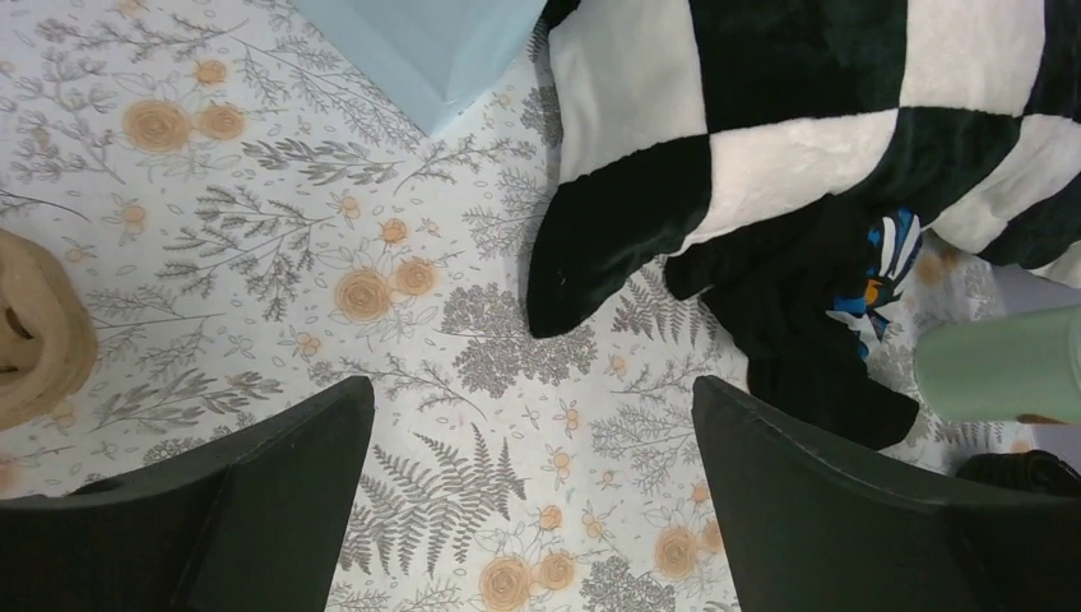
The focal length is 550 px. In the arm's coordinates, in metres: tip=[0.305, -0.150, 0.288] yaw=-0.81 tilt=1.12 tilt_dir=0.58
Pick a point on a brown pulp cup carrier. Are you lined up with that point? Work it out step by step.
Brown pulp cup carrier: pixel (46, 330)
Spot straight below the gripper: (410, 412)
Error right in the image: about -0.192 m
Error up in the image: about 0.035 m
Image right, in the arm's axes = (cos(yaw), sin(yaw)) = (cos(-0.81), sin(-0.81)) = (0.689, -0.724)
Image up, in the arm's axes = (-sin(yaw), cos(yaw)) = (0.724, 0.689)
Move = error right * image right + error up * image up = -0.192 * (0.689, -0.724) + 0.035 * (0.724, 0.689) = (-0.107, 0.163) m
Target = tip + move = (0.305, -0.150) + (-0.107, 0.163) = (0.198, 0.013) m
Length of the move = sqrt((-0.107)^2 + 0.163^2) = 0.195 m
Lined up (within 0.02 m)? 0.195 >= 0.02, so no
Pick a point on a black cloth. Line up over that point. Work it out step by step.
Black cloth: pixel (789, 262)
Spot straight below the gripper: (410, 412)
Error right in the image: about 0.281 m
Error up in the image: about 0.120 m
Image right, in the arm's axes = (cos(yaw), sin(yaw)) = (cos(-0.81), sin(-0.81)) = (0.689, -0.724)
Image up, in the arm's axes = (-sin(yaw), cos(yaw)) = (0.724, 0.689)
Move = error right * image right + error up * image up = 0.281 * (0.689, -0.724) + 0.120 * (0.724, 0.689) = (0.280, -0.121) m
Target = tip + move = (0.305, -0.150) + (0.280, -0.121) = (0.585, -0.271) m
Length of the move = sqrt(0.280^2 + (-0.121)^2) = 0.305 m
Already lined up (within 0.02 m)? 0.305 >= 0.02, so no
